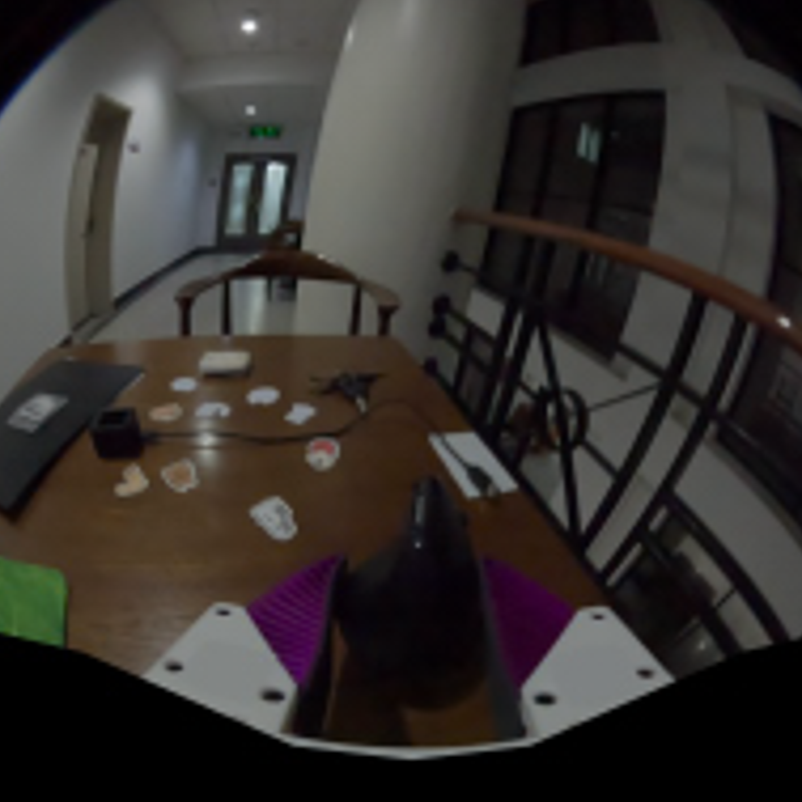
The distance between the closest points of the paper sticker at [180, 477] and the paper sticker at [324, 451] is 104 mm.
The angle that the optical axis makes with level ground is 27 deg.
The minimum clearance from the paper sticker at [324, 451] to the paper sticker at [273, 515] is 52 mm.
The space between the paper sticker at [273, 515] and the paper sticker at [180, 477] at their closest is 59 mm.
